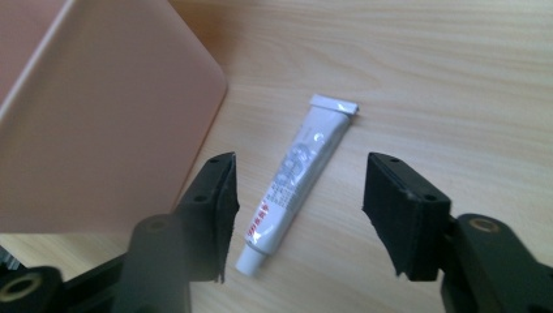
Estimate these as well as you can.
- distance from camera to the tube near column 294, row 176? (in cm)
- approximately 18.3 centimetres
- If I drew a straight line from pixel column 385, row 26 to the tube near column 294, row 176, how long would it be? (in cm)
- approximately 13.3 centimetres
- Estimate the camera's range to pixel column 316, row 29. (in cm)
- approximately 22.9 centimetres
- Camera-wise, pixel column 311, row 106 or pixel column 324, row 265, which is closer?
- pixel column 324, row 265
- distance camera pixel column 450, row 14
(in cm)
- approximately 19.6 centimetres
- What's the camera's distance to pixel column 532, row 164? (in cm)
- approximately 15.7 centimetres
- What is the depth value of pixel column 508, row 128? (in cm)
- approximately 16.6 centimetres
